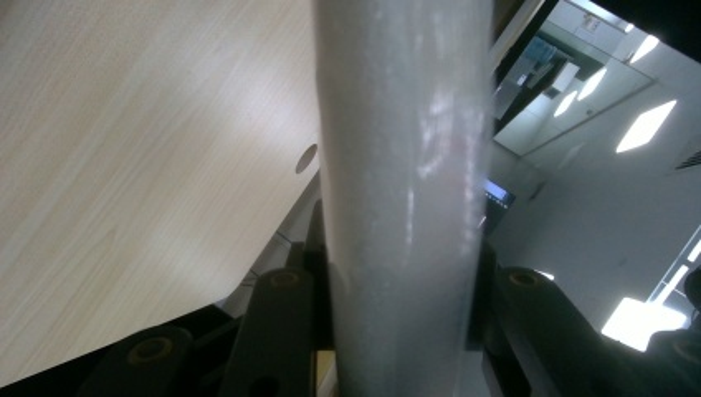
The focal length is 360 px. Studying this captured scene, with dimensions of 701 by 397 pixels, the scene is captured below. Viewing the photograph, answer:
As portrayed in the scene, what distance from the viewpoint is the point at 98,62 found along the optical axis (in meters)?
0.169

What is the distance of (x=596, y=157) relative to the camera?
12.285ft

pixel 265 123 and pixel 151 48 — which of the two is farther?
pixel 265 123

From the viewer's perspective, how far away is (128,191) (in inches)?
9.51

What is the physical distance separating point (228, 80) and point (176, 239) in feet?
0.551

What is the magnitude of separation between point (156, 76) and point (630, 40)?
5.068m

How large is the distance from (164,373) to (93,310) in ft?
1.009

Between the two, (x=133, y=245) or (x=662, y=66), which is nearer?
(x=133, y=245)

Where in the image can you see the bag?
(405, 191)

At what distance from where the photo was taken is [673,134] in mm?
3112

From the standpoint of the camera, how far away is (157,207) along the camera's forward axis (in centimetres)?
28.6

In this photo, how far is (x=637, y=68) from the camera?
379.7 cm

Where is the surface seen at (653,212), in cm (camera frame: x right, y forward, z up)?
(249.1, 291.7, -11.7)

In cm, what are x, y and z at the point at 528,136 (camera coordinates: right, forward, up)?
(204.5, 409.8, 70.8)

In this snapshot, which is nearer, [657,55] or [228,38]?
[228,38]

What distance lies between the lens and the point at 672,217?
9.133 ft

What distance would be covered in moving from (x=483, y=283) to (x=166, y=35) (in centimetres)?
20.3

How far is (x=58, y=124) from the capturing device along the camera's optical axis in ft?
0.558
